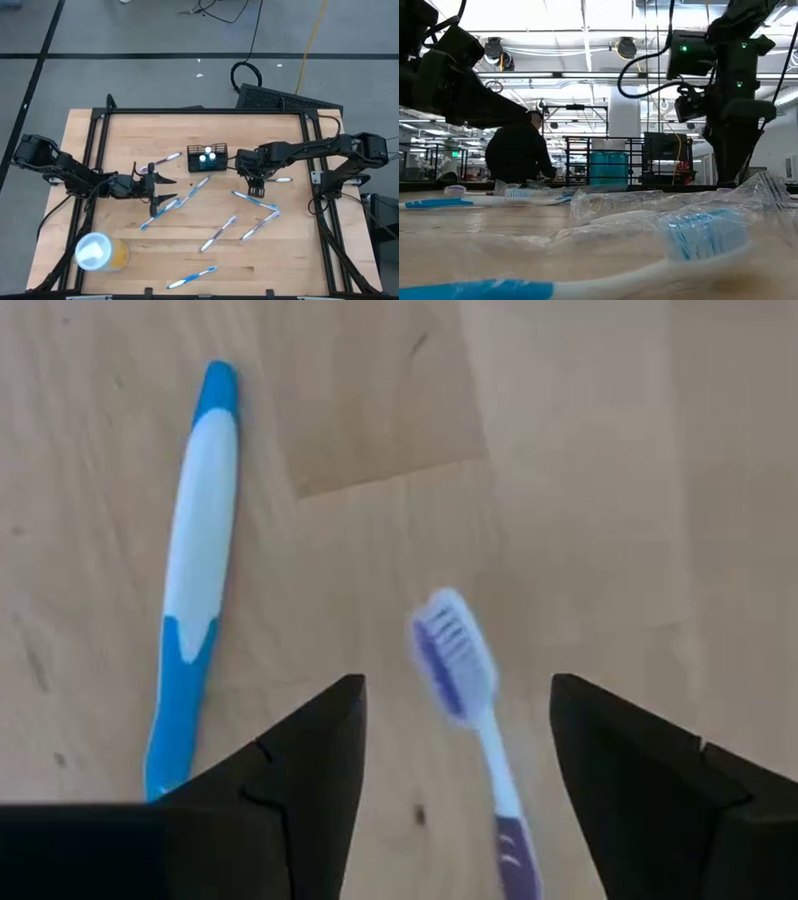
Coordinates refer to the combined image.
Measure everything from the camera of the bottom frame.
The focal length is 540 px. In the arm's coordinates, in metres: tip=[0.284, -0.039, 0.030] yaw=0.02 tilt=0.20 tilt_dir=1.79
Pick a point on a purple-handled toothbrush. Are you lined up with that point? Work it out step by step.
Purple-handled toothbrush: at (466, 708)
Spot straight below the gripper: (451, 654)
Gap right in the image ~ 0.005 m
Gap up in the image ~ -0.015 m
Image right, in the arm's axes = (cos(yaw), sin(yaw)) = (cos(0.02), sin(0.02)) = (1.000, 0.020)
Image up, in the arm's axes = (-sin(yaw), cos(yaw)) = (-0.020, 1.000)
Move = gap right * image right + gap up * image up = 0.005 * (1.000, 0.020) + (-0.015) * (-0.020, 1.000) = (0.005, -0.015) m
Goal = tip + move = (0.284, -0.039) + (0.005, -0.015) = (0.289, -0.054) m
Length of the move = sqrt(0.005**2 + (-0.015)**2) = 0.016 m
Lined up (within 0.02 m)? 0.016 < 0.02, so yes
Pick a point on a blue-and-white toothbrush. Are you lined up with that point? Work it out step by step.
Blue-and-white toothbrush: at (192, 565)
Spot straight below the gripper: (451, 654)
Gap right in the image ~ -0.064 m
Gap up in the image ~ 0.024 m
Image right, in the arm's axes = (cos(yaw), sin(yaw)) = (cos(0.02), sin(0.02)) = (1.000, 0.020)
Image up, in the arm's axes = (-sin(yaw), cos(yaw)) = (-0.020, 1.000)
Move = gap right * image right + gap up * image up = -0.064 * (1.000, 0.020) + 0.024 * (-0.020, 1.000) = (-0.064, 0.023) m
Goal = tip + move = (0.284, -0.039) + (-0.064, 0.023) = (0.220, -0.016) m
Length of the move = sqrt((-0.064)**2 + 0.023**2) = 0.068 m
Lined up (within 0.02 m)? 0.068 >= 0.02, so no
